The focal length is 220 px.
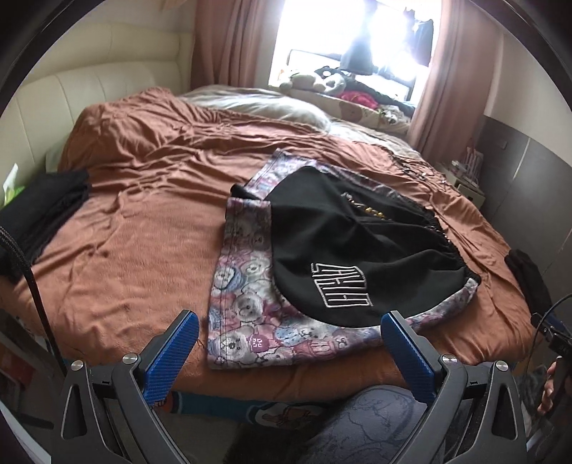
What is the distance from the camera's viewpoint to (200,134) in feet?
2.120

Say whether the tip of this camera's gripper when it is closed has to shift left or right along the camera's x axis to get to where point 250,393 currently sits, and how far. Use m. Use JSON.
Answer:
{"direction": "left", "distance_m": 0.036}

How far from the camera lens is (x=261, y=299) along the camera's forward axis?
0.245 meters

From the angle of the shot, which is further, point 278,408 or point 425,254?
point 425,254

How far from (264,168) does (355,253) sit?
0.347 meters

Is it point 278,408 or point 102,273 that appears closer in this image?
point 102,273

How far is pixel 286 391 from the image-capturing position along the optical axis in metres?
0.181

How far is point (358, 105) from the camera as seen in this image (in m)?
1.444

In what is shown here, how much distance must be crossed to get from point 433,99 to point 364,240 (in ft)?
5.755

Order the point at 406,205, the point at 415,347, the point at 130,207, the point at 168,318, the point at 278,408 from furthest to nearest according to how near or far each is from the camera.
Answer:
the point at 406,205 > the point at 130,207 > the point at 278,408 > the point at 168,318 > the point at 415,347

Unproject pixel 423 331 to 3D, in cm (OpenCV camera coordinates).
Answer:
(18.3, 11.3, 24.4)

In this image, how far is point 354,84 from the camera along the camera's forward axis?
1.462 metres

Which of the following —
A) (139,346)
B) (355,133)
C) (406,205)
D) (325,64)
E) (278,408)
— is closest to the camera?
(139,346)

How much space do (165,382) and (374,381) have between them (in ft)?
0.700

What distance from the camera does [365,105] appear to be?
58.57 inches

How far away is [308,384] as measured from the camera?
0.187 m

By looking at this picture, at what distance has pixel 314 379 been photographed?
191 millimetres

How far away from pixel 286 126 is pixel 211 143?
16.43 inches

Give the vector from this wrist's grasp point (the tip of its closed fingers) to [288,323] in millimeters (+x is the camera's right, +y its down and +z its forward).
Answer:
(0, 45, 95)

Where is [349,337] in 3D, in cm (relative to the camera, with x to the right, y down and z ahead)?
(6.5, 9.5, 21.6)

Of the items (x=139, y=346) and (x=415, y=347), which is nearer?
(x=415, y=347)

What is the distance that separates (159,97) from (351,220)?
93.5 cm

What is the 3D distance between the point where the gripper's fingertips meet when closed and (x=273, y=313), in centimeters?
11.0

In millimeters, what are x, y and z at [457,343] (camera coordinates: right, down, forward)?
(255, 143, 237)

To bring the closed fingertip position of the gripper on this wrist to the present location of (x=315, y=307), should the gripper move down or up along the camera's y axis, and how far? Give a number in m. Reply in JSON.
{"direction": "down", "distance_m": 0.031}

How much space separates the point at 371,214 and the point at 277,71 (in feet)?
5.430

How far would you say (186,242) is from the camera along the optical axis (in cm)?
31.0
